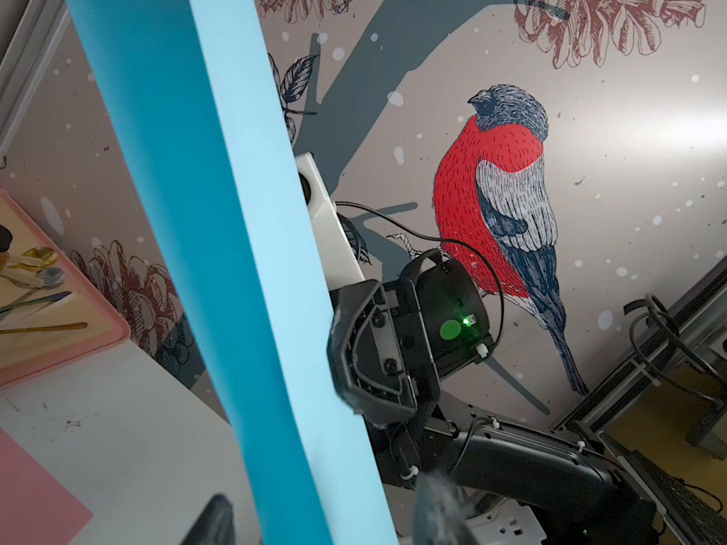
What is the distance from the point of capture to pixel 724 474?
748 mm

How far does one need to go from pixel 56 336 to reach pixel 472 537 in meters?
0.672

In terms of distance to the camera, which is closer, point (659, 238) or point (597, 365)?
point (659, 238)

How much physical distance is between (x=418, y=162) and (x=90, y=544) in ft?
1.960

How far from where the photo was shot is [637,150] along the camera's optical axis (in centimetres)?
63.5

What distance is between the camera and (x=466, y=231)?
0.673 meters

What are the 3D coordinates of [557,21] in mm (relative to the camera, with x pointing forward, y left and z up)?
(605, -259, 319)

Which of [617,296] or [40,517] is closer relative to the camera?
[40,517]

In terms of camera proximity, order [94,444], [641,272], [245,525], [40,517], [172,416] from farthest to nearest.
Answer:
[641,272] → [172,416] → [245,525] → [94,444] → [40,517]

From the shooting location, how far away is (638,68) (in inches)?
24.07

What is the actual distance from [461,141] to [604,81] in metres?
0.198

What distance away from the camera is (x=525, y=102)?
2.065 ft

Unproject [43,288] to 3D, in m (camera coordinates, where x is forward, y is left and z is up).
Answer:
(0.613, 0.486, -0.023)

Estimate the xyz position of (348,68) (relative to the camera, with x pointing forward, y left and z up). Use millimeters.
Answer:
(631, 25, 281)

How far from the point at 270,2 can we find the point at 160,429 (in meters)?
0.601

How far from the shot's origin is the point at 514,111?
2.075 ft

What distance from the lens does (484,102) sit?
24.89 inches

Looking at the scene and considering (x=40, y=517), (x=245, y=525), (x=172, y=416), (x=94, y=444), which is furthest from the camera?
(x=172, y=416)

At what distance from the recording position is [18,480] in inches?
16.45

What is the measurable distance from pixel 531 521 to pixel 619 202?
0.460m

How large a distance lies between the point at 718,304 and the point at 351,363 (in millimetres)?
673

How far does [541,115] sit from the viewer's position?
2.072 feet

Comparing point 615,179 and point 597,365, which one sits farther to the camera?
point 597,365
